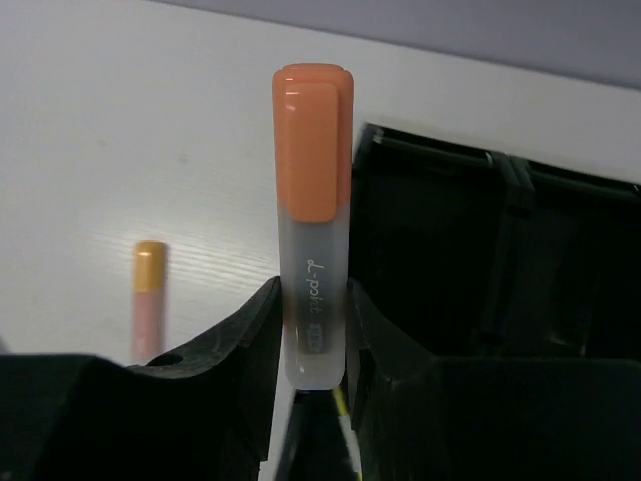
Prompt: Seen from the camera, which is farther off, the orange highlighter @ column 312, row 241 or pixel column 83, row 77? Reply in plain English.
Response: As for the orange highlighter @ column 312, row 241 and pixel column 83, row 77, the farther away is pixel column 83, row 77.

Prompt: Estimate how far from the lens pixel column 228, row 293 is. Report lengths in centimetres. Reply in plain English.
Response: The distance from the camera to pixel column 228, row 293 is 35.5 cm.

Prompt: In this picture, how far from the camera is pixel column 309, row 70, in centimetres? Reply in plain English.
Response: From the lens, pixel column 309, row 70 is about 10.8 cm away.

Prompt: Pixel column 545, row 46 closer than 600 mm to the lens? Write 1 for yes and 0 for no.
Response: 1

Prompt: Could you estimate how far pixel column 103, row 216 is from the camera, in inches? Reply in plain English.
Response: Pixel column 103, row 216 has a depth from the camera of 14.3 in.

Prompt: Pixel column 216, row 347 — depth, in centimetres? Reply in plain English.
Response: Pixel column 216, row 347 lies at roughly 8.3 cm from the camera.

